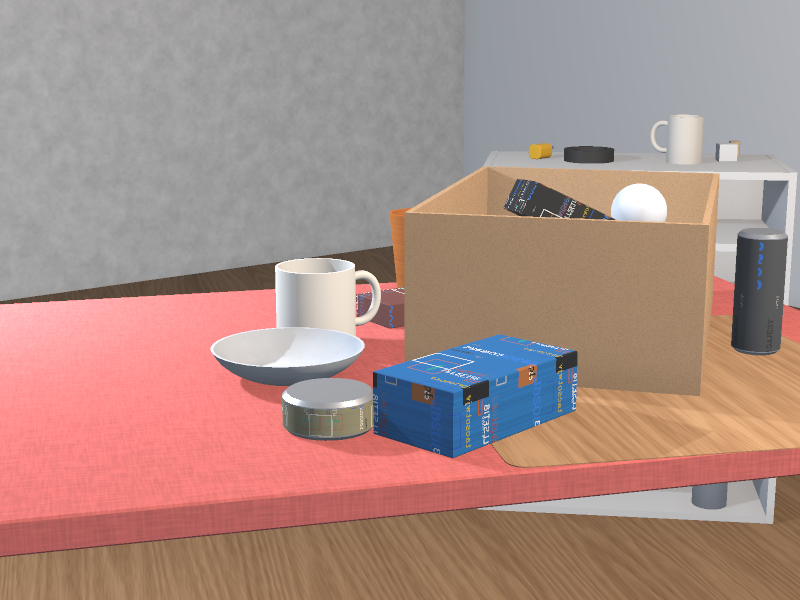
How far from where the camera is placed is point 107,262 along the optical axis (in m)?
4.646

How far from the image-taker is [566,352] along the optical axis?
117.5 centimetres

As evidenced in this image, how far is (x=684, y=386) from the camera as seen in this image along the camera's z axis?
1240 mm

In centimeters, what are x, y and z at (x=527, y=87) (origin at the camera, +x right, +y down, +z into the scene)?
(52.6, -87.7, 521.2)

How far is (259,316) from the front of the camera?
5.142 ft

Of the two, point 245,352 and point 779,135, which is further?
point 779,135

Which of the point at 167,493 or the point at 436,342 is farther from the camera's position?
the point at 436,342

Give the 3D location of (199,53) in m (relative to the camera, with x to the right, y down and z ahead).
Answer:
(-0.750, -0.922, 4.723)

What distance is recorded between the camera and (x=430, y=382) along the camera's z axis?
108.1 centimetres

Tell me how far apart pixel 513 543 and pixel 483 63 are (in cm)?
334.5

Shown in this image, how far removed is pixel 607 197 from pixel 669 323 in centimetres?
41.2

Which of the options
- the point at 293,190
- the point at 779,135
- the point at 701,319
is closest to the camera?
the point at 701,319

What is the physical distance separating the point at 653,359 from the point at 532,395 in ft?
0.555

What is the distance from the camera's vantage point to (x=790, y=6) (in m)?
4.168

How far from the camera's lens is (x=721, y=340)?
1.446 m

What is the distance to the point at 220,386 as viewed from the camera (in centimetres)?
127.6

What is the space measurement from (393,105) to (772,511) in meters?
3.174

